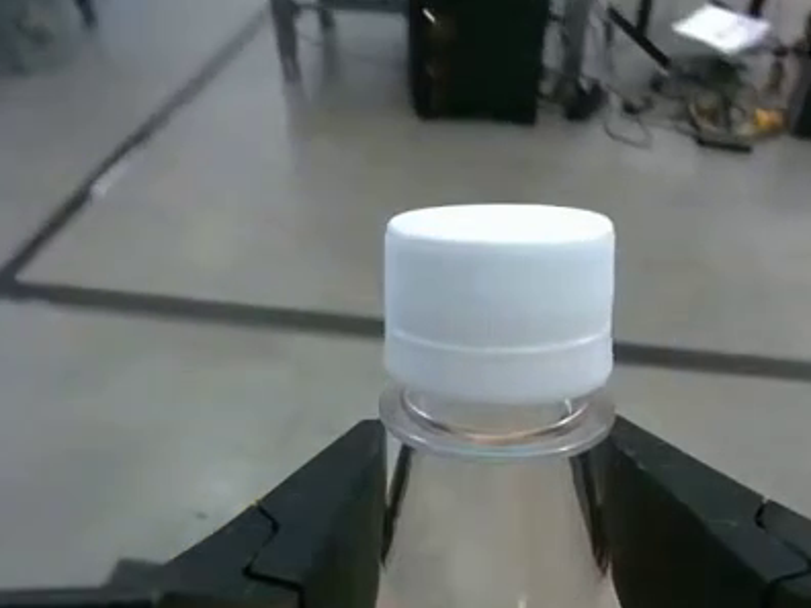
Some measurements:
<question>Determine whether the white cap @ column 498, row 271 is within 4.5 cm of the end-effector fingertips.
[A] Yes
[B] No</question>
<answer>A</answer>
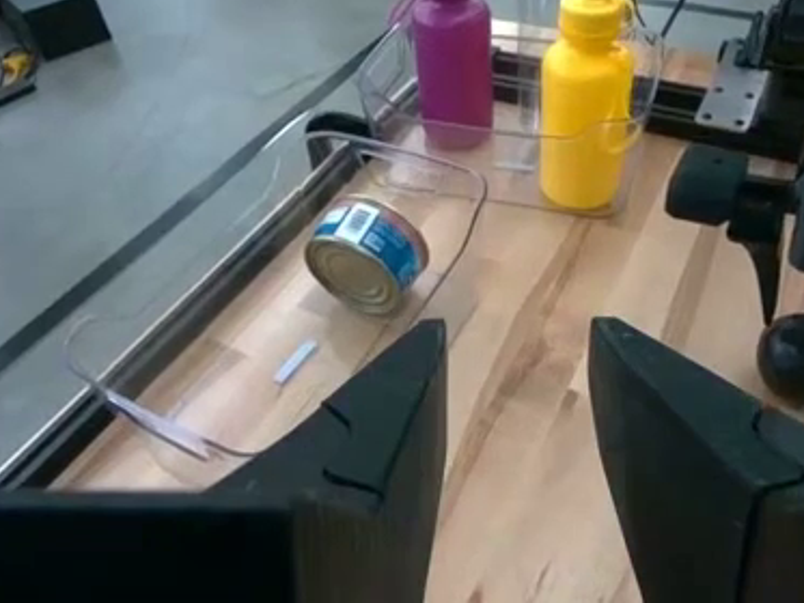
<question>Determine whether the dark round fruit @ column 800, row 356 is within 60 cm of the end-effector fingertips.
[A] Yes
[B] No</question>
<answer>A</answer>
